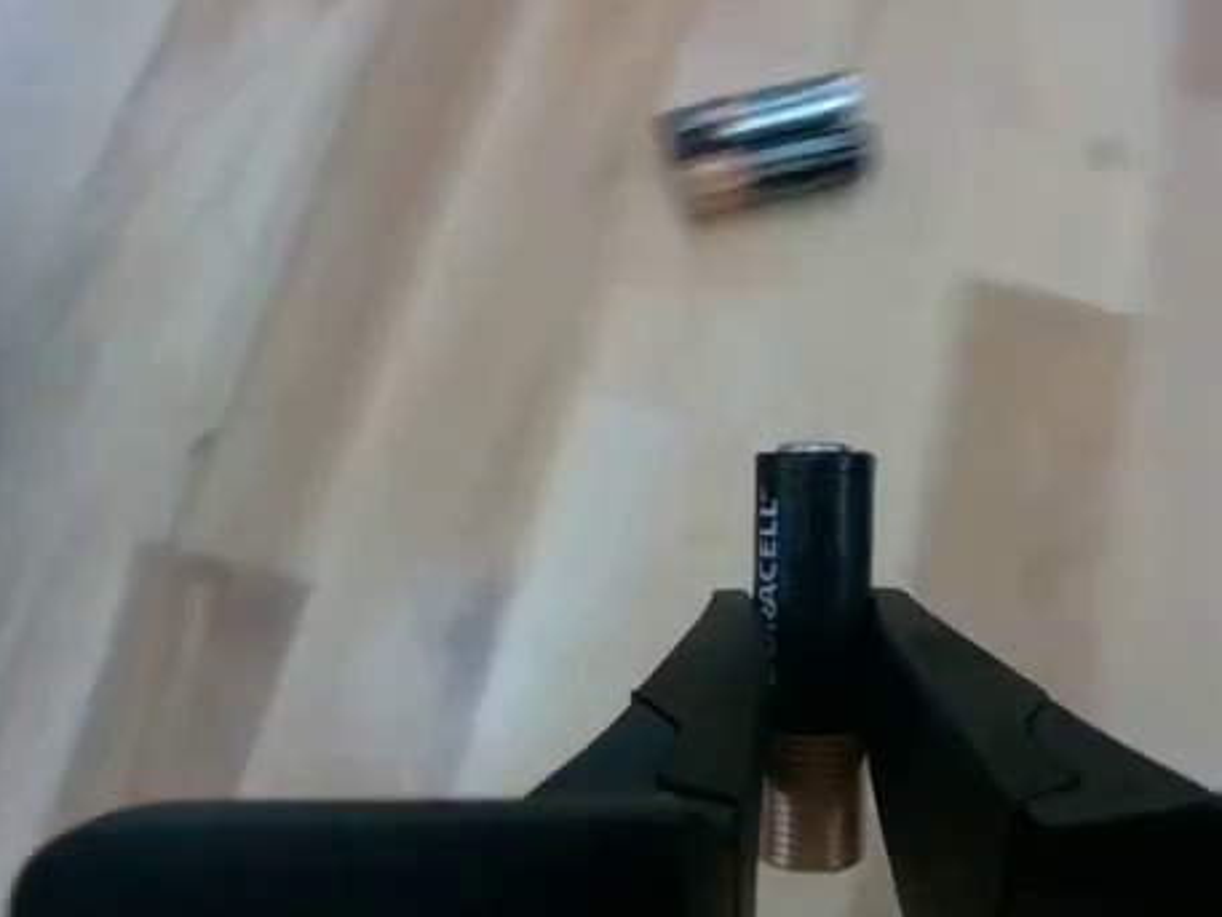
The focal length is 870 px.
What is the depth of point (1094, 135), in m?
0.24
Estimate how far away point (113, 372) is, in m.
0.20
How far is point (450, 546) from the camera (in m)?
0.20
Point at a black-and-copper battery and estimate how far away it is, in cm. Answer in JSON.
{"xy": [814, 477], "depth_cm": 10.0}
